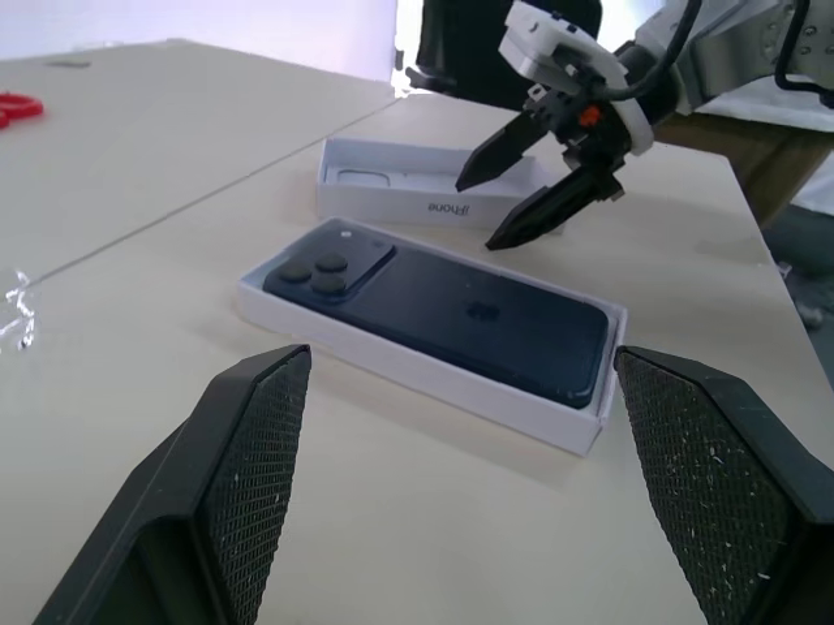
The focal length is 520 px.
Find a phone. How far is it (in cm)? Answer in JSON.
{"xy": [482, 305], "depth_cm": 24.3}
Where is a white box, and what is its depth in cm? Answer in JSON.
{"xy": [568, 429], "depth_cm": 19.9}
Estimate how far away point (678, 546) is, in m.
0.081
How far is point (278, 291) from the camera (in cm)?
23.2
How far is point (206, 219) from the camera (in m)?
0.335
